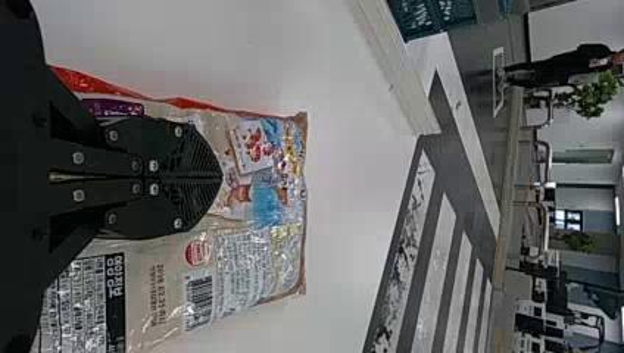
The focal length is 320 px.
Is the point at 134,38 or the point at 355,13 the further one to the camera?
the point at 355,13

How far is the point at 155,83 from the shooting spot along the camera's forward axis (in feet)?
0.741

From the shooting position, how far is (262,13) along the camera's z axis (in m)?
0.305

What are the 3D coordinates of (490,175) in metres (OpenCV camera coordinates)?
(2.864, 0.011, 5.244)

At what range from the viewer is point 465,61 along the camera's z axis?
12.621 feet

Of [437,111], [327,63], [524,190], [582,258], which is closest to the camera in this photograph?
[327,63]

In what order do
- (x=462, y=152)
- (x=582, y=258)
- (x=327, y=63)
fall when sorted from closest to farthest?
(x=327, y=63) < (x=462, y=152) < (x=582, y=258)

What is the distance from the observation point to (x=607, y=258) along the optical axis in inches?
449.69

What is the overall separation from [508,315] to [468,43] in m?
5.223

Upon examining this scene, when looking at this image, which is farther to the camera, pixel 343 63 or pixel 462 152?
pixel 462 152

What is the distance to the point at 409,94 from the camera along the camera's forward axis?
0.536 meters

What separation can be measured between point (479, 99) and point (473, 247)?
2066 millimetres

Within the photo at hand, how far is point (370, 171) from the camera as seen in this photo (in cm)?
47.3

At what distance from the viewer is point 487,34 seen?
4.906 m

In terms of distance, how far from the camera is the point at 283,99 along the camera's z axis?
329 millimetres

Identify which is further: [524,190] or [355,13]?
[524,190]

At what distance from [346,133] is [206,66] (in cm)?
21.0

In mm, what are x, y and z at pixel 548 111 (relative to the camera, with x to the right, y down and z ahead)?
(5363, -1490, 7352)

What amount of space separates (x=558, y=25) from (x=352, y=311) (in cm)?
1120.8

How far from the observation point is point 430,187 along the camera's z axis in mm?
2890

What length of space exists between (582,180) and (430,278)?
13219 mm

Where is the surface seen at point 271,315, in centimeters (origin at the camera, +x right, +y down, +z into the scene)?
(-4.5, 13.9, 31.5)

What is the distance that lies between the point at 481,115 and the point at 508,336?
453.1 centimetres
